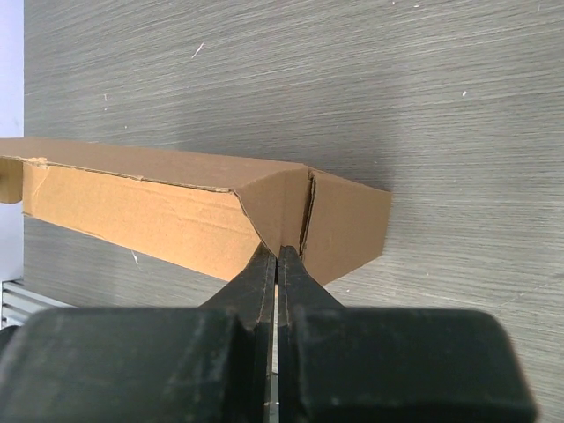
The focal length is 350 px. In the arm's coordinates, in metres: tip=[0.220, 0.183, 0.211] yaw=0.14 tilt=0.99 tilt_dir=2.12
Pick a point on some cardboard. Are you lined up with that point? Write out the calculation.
Cardboard: pixel (198, 211)
Spot straight below the gripper: (346, 239)
Offset right in the picture: about -0.053 m
Offset up in the picture: about 0.018 m
Picture right, in the arm's axes = (cos(yaw), sin(yaw)) = (cos(0.14), sin(0.14)) = (0.990, 0.140)
Picture up, in the arm's axes = (-sin(yaw), cos(yaw)) = (-0.140, 0.990)
Move = offset right * picture right + offset up * picture up = -0.053 * (0.990, 0.140) + 0.018 * (-0.140, 0.990) = (-0.055, 0.010) m
New position = tip + move = (0.220, 0.183) + (-0.055, 0.010) = (0.165, 0.193) m
Distance to move = sqrt((-0.055)^2 + 0.010^2) = 0.056 m
Lined up (within 0.02 m)? 0.056 >= 0.02, so no
